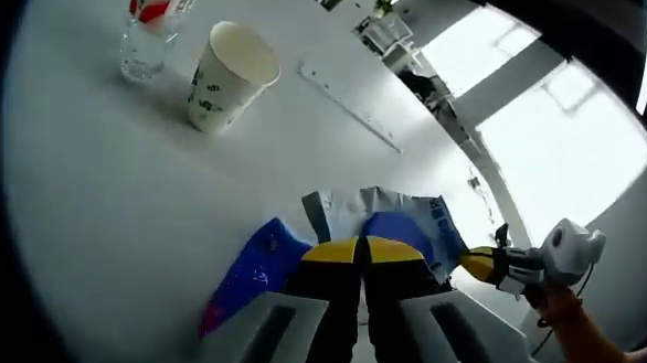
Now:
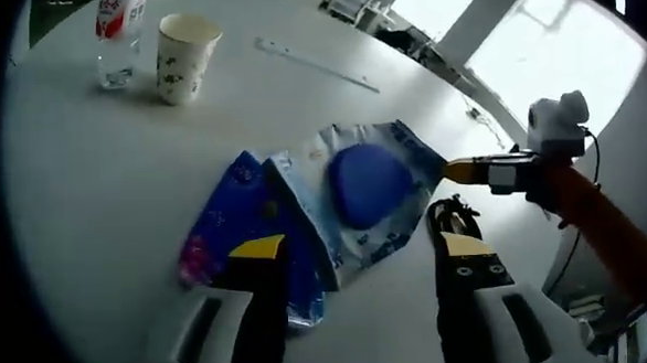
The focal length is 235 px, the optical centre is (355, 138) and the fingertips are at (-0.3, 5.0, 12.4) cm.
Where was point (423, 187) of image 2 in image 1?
[440, 269]
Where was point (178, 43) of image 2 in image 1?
[229, 73]
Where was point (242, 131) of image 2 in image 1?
[272, 184]
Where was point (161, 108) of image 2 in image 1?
[186, 129]
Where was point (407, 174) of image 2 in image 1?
[430, 253]
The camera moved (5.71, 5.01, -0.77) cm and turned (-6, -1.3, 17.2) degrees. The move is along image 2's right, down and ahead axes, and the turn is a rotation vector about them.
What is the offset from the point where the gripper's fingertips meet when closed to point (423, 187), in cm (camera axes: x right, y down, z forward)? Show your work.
Match in image 1: (440, 269)
Lens distortion: too large to triangulate
Depth by eye ≈ 25.6 cm
Right of the camera ≈ 7.8 cm
Down from the camera ≈ 5.6 cm
From the fingertips = (right, down, depth) - fingertips = (7.8, 5.6, 25.6) - (-0.3, 5.0, 12.4) = (8.1, 0.6, 13.2) cm
Between the fingers? no
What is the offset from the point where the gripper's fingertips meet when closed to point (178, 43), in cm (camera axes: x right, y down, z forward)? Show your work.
Match in image 1: (229, 73)
Lens distortion: too large to triangulate
Depth by eye ≈ 14.5 cm
Right of the camera ≈ -15.2 cm
Down from the camera ≈ -8.1 cm
From the fingertips = (right, down, depth) - fingertips = (-15.2, -8.1, 14.5) - (-0.3, 5.0, 12.4) = (-14.9, -13.1, 2.1) cm
Between the fingers? no
